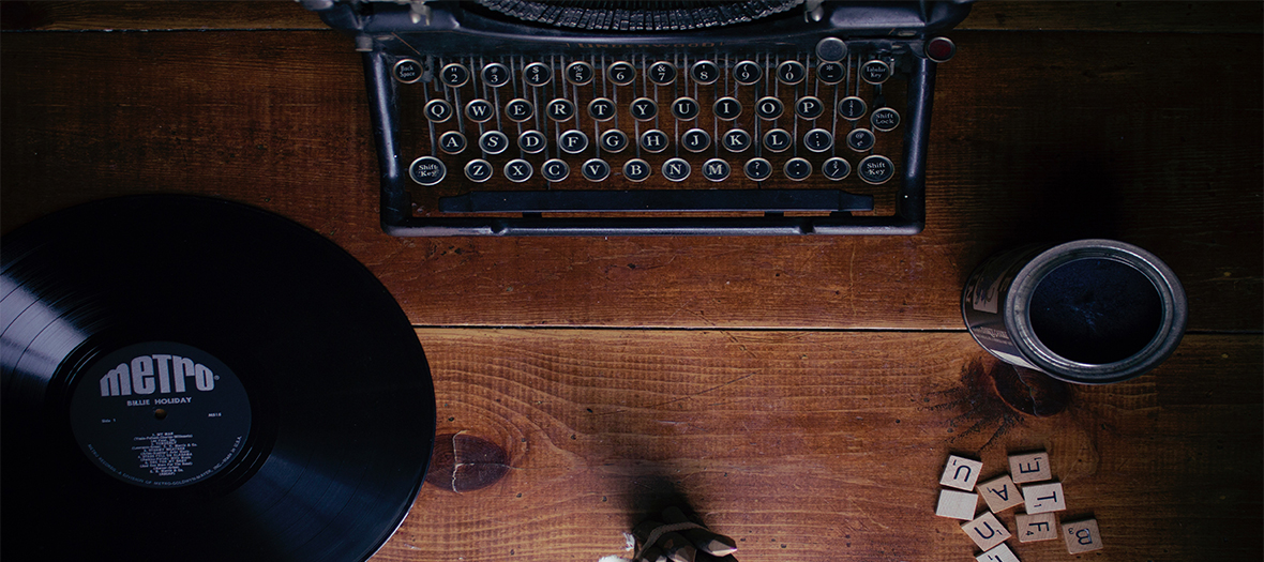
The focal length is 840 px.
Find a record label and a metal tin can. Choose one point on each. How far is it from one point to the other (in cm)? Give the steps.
Record label: pixel (161, 414), depth: about 43.6 cm
Metal tin can: pixel (1077, 309), depth: about 39.7 cm
Gap in the image plane: about 45.9 cm
Depth gap = 43.6 - 39.7 = 3.9 cm
Total distance = sqrt(gap in the image plane^2 + depth gap^2) = sqrt(45.9^2 + 3.9^2) = 46.1 cm
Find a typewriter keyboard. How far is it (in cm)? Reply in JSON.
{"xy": [650, 124], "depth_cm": 46.1}
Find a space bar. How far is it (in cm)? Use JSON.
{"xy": [662, 201], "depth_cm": 42.8}
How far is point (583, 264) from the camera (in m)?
0.458
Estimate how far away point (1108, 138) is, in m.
0.455
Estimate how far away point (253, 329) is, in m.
0.424
